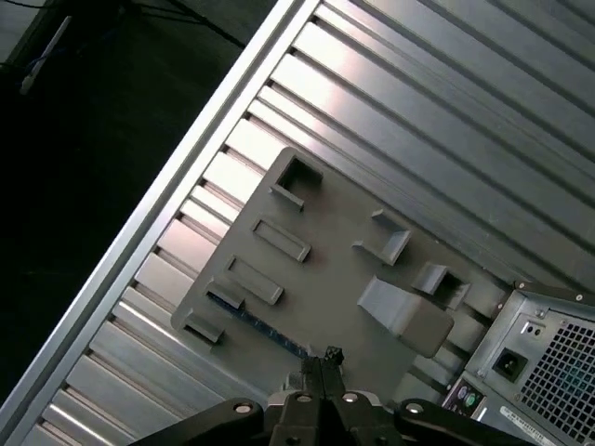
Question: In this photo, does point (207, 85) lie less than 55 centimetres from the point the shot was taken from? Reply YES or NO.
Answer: NO

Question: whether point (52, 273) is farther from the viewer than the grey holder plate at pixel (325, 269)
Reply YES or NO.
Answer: YES

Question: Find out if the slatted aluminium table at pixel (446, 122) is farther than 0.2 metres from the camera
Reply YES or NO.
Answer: YES

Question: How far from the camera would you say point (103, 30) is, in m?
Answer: approx. 1.191 metres

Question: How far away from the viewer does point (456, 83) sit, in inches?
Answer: approx. 14.5 inches

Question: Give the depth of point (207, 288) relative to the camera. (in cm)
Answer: approx. 32.8 centimetres

